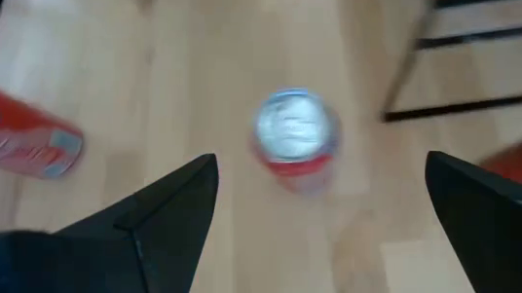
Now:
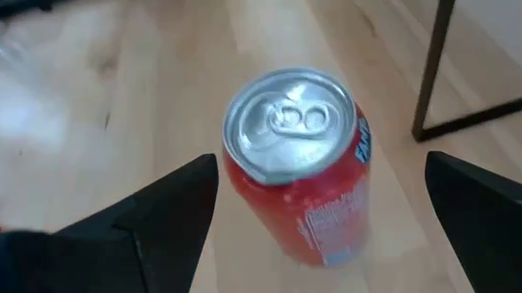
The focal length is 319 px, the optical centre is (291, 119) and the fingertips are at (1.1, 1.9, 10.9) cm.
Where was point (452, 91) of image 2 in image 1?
[420, 86]
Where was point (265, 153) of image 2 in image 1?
[275, 143]
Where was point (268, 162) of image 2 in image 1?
[276, 149]
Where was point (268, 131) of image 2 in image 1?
[279, 130]
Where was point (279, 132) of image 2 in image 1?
[286, 133]
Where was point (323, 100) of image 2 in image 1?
[315, 117]
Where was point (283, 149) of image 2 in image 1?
[287, 143]
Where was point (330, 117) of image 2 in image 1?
[318, 128]
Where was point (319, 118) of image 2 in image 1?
[312, 127]
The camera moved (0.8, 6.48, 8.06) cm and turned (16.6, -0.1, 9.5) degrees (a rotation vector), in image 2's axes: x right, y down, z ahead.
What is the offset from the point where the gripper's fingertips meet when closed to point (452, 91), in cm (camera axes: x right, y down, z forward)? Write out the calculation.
Match in image 1: (420, 86)
Lens distortion: small
Without the rotation = (420, 86) rotated by (-16.6, 0.1, -9.5) degrees = (421, 158)
Shift in y = 158 − 91 = 67 px
Pixels from centre = 158 − 119 = 39 px
Depth = (focal length × move down − pixels from centre × move ahead) ÷ shift = (319 × 6.48 − 39 × 8.06) ÷ 67 = (2067.12 − 314.34) ÷ 67 = 1752.78 ÷ 67 = 26.2 cm
Right of the camera = (x − centre x) × depth ÷ focal length = (452 − 291) × 26.2 ÷ 319 = 13.2 cm
Down from the camera = (y − centre y) × depth ÷ focal length = (91 − 119) × 26.2 ÷ 319 = -2.3 cm
Offset = (right, down, depth) − fingertips = (13.2, -2.3, 26.2) − (1.1, 1.9, 10.9) = (12.1, -4.2, 15.3) cm
If I closed now, would that point be between the fingertips? no
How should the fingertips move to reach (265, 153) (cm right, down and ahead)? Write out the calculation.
Match in image 1: (275, 143)
Lens distortion: small
Without the rotation = (275, 143) rotated by (-16.6, 0.1, -9.5) degrees = (287, 243)
Shift in y = 243 − 153 = 90 px
Pixels from centre = 243 − 119 = 124 px
Depth = (focal length × move down − pixels from centre × move ahead) ÷ shift = (319 × 6.48 − 124 × 8.06) ÷ 90 = (2067.12 − 999.44) ÷ 90 = 1067.68 ÷ 90 = 11.9 cm
Right of the camera = (x − centre x) × depth ÷ focal length = (265 − 291) × 11.9 ÷ 319 = -1.0 cm
Down from the camera = (y − centre y) × depth ÷ focal length = (153 − 119) × 11.9 ÷ 319 = 1.3 cm
Offset = (right, down, depth) − fingertips = (-1.0, 1.3, 11.9) − (1.1, 1.9, 10.9) = (-2.1, -0.6, 1.0) cm
If I closed now, would that point be between the fingertips? maybe
